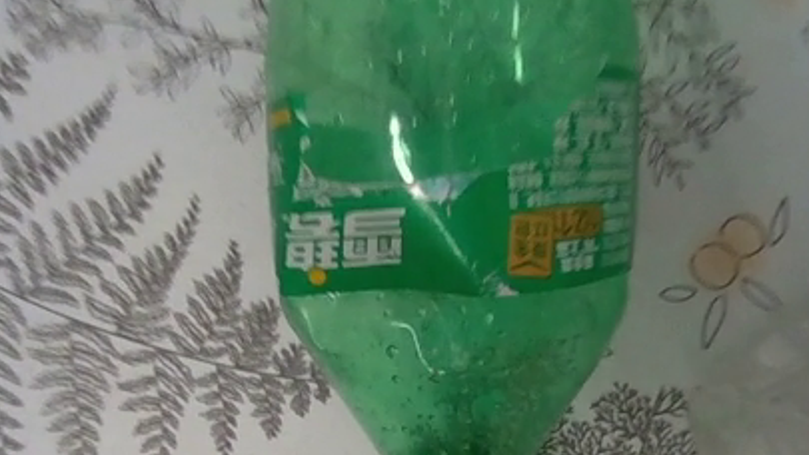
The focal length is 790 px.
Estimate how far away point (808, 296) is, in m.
0.155
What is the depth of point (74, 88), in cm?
17.3
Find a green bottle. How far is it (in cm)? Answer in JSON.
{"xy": [454, 164], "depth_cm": 10.7}
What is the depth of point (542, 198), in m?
0.109
